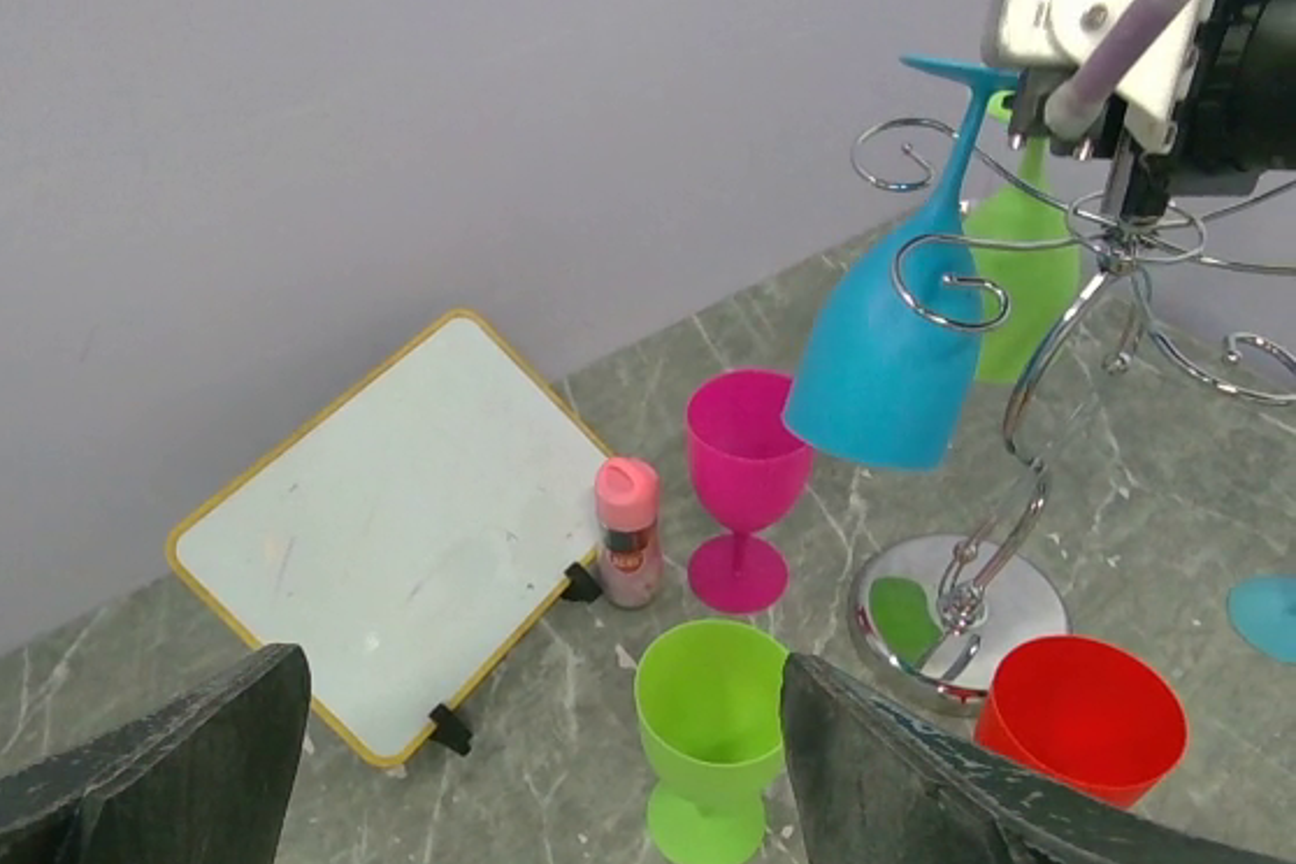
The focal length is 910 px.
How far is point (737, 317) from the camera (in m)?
0.88
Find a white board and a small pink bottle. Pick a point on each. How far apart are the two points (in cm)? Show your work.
White board: pixel (405, 537), depth ~ 63.8 cm
Small pink bottle: pixel (628, 486), depth ~ 58.7 cm
Offset across the image ~ 15.5 cm
Depth offset = 63.8 - 58.7 = 5.1 cm
Total distance = sqrt(offset across the image**2 + depth offset**2) = sqrt(15.5**2 + 5.1**2) = 16.3 cm
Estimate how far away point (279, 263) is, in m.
0.63
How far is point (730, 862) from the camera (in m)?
0.56
